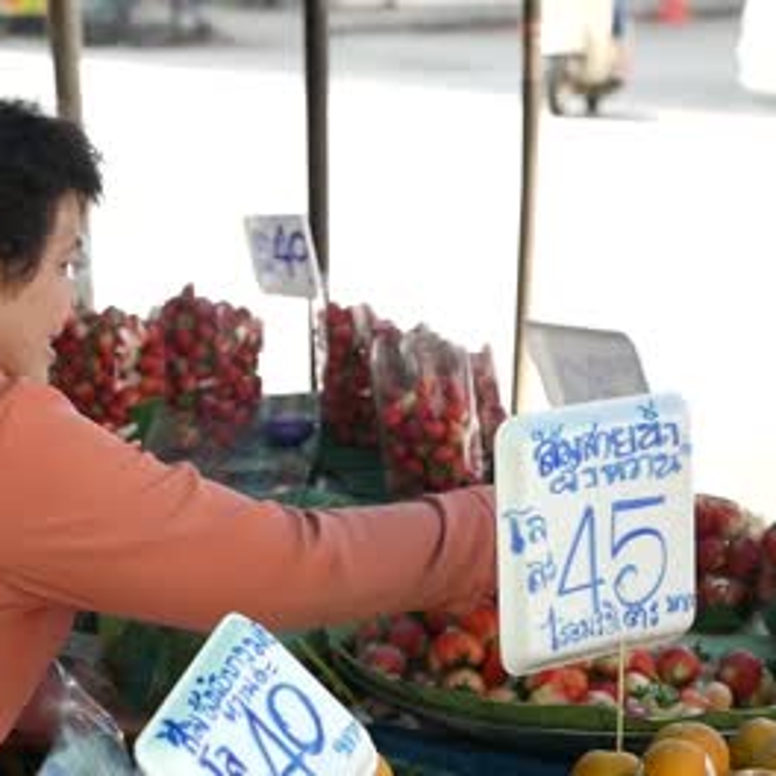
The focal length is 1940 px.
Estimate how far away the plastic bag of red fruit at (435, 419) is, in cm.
234.6
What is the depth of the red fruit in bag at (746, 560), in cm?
205.3
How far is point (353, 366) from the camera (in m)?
2.631
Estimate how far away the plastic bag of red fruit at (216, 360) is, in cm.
262.3
